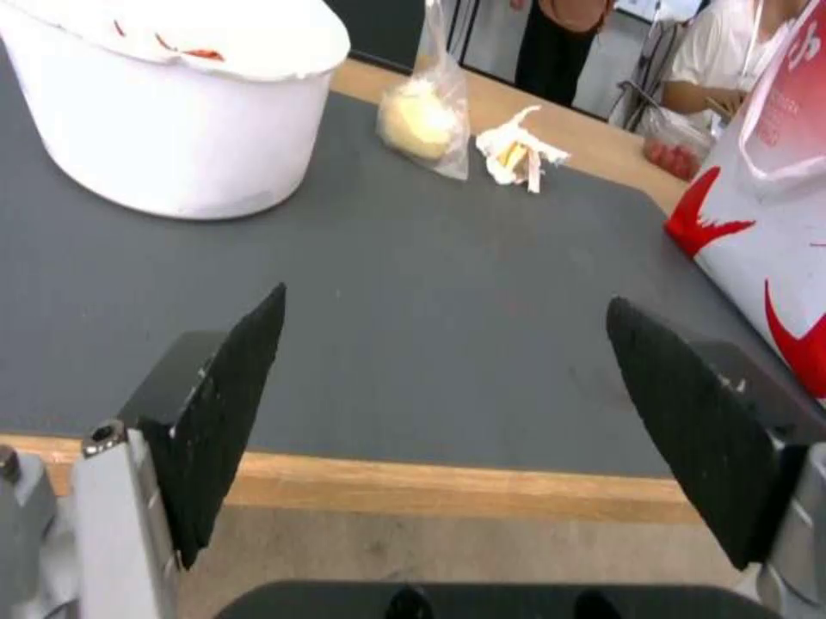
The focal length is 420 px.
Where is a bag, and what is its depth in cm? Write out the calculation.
Location: (422, 113)
Edges: (393, 87), (466, 90)
Apparent size = √((466 − 393)² + (90 − 87)²) = 73 px
Physical size ≈ 7.8 cm
Depth = focal length × physical size ÷ apparent size = 420 × 7.8 ÷ 73 = 44.9 cm
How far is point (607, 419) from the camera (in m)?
0.300
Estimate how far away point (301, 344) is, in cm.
25.7
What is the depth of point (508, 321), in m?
0.336
